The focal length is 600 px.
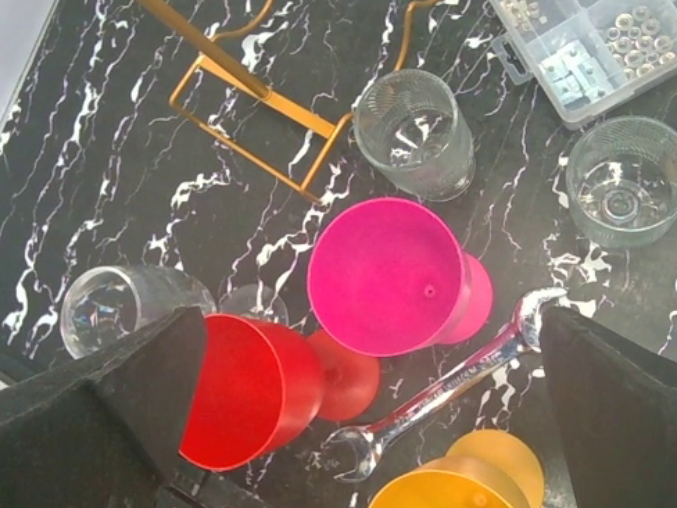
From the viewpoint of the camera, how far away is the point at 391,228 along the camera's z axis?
0.334 meters

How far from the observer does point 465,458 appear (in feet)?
1.039

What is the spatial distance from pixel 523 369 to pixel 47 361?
44.6 cm

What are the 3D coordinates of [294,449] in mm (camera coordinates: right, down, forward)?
(-34, 158, 493)

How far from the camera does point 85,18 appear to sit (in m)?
0.645

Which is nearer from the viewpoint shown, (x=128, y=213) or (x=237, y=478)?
(x=237, y=478)

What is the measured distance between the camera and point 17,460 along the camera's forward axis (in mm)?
75

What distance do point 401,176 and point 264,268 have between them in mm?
184

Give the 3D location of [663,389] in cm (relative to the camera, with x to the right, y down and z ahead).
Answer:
(4.8, 2.0, 8.6)

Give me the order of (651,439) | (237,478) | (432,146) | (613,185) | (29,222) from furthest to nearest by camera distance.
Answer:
(29,222), (237,478), (432,146), (613,185), (651,439)

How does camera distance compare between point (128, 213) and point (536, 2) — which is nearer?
point (536, 2)

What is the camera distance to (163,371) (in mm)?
123

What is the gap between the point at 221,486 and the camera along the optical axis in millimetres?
519

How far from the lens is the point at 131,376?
0.108m

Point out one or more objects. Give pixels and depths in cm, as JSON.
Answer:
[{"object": "wrench", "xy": [457, 382], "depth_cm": 45.1}]

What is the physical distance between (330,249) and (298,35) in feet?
0.956

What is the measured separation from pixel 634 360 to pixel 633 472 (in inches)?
0.71

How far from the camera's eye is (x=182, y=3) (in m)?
0.599
